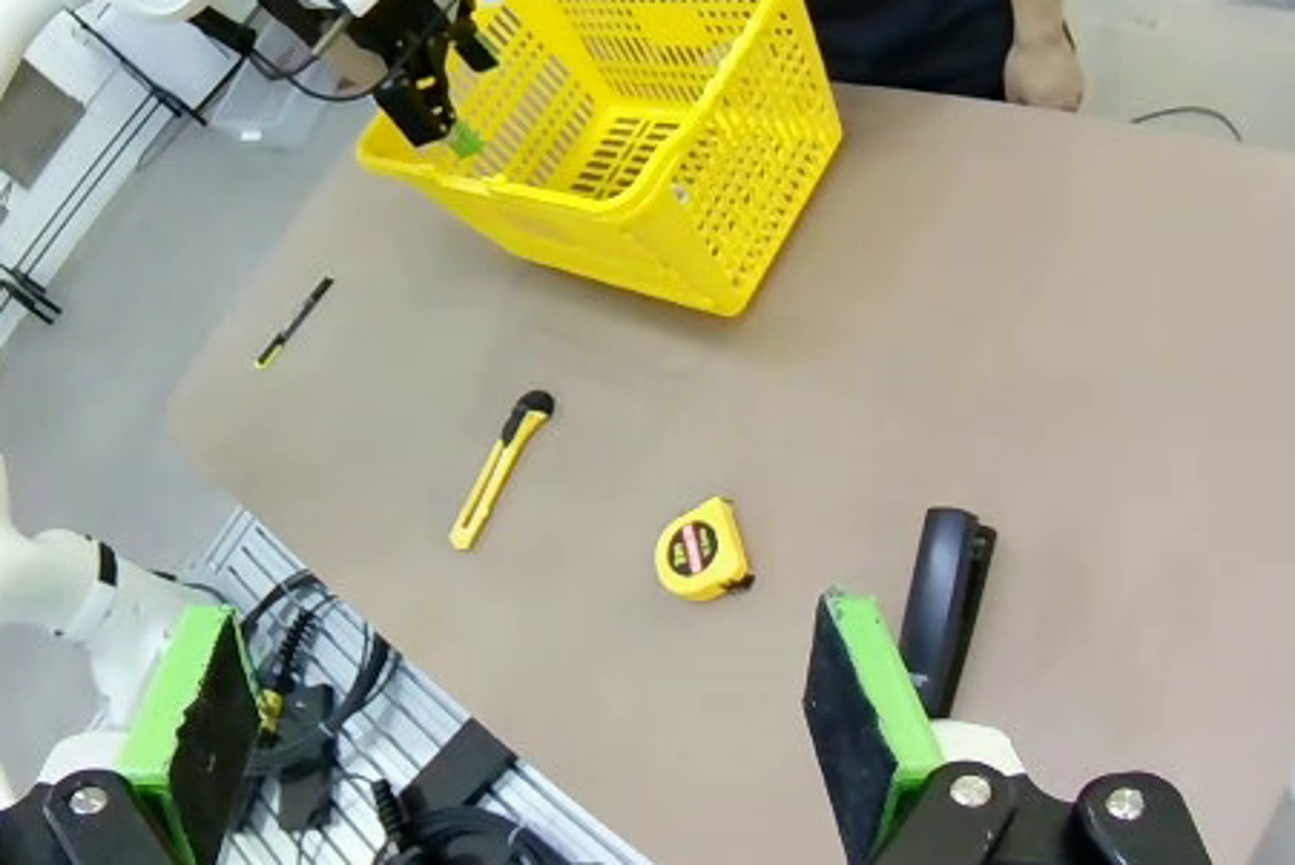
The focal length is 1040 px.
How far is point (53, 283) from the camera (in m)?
4.347
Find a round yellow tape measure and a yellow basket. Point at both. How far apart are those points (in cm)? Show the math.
Round yellow tape measure: at (699, 550), depth ≈ 66.6 cm
Yellow basket: at (610, 64), depth ≈ 96.6 cm
Difference in the image plane ≈ 38.9 cm
Depth difference = 96.6 - 66.6 = 30.0 cm
Total distance = √(difference in the image plane² + depth difference²) = √(38.9² + 30.0²) = 49.1 cm
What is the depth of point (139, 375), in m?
3.308
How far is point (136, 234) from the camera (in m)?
4.024
